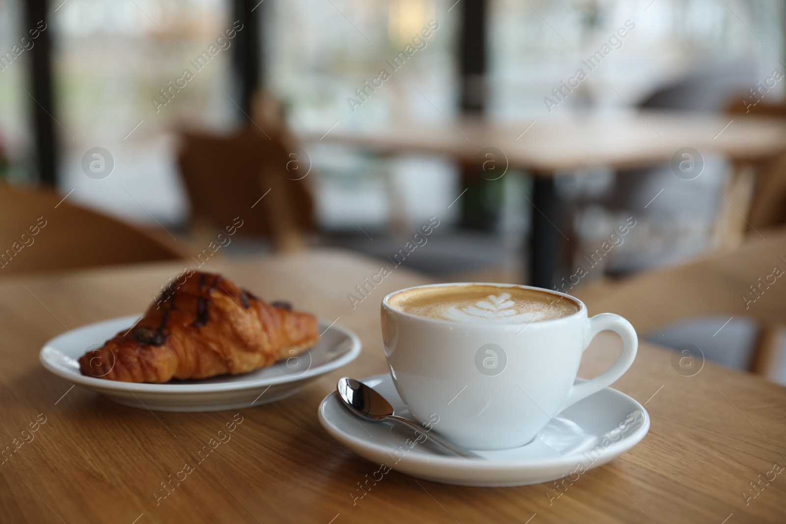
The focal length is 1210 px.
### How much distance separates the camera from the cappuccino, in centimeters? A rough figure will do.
61 centimeters

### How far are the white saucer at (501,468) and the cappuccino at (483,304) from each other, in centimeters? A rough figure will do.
10 centimeters

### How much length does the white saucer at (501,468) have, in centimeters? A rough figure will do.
14 centimeters

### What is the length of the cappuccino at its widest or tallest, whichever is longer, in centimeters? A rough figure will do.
10 centimeters

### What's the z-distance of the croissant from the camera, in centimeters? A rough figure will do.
65 centimeters

